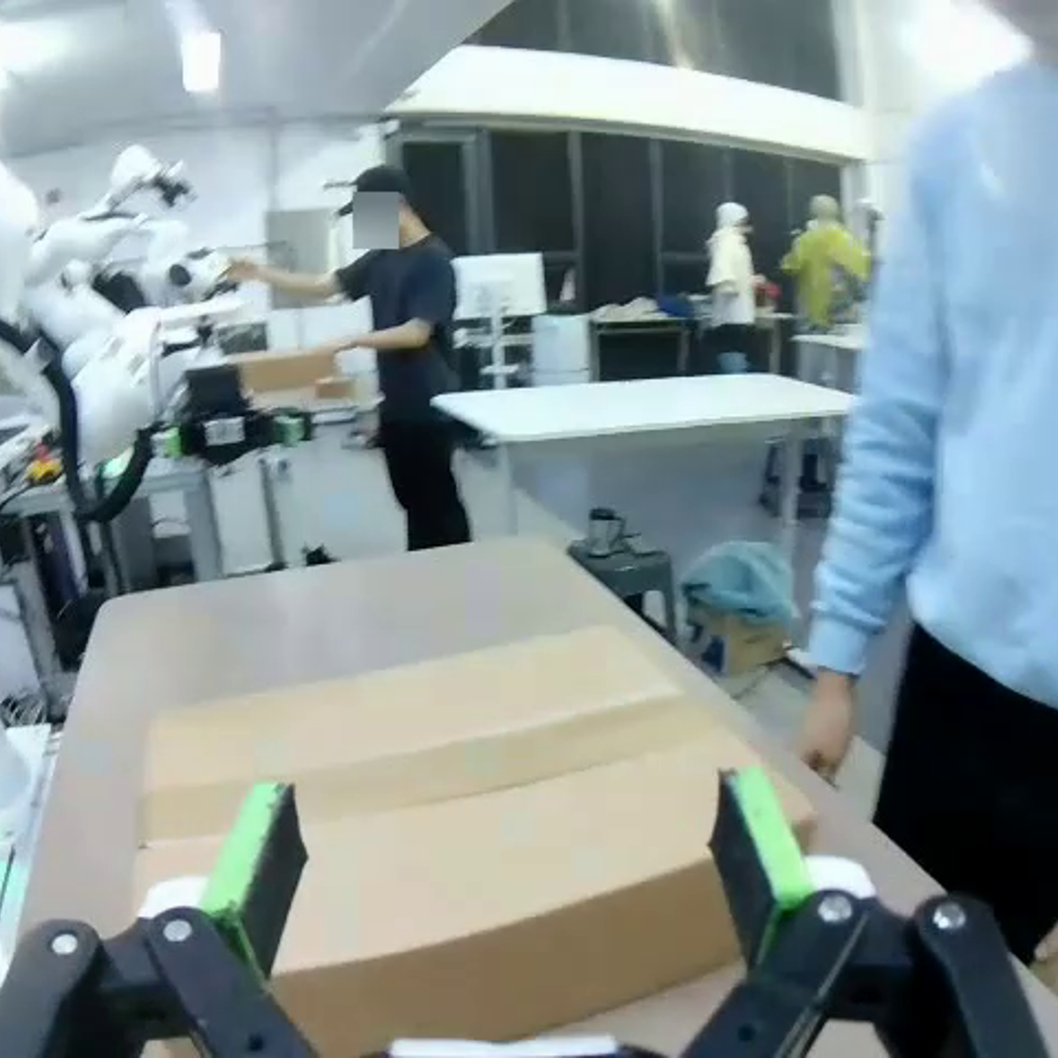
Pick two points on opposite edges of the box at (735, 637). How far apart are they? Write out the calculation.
Physical size ~ 18.2 cm
Edge pixels: (727, 675), (741, 617)
Apparent size = sqrt((741 - 727)**2 + (675 - 617)**2) = 60 px
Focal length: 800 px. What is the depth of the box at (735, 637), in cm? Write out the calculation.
Depth = focal length * physical size / apparent size = 800 * 18.2 / 60 = 242.7 cm
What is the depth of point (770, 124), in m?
4.988
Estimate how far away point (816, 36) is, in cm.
483.4
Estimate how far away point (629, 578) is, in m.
2.196
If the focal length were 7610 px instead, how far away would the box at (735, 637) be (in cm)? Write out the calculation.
Depth = focal length * physical size / apparent size = 7610 * 18.2 / 60 = 2308.4 cm
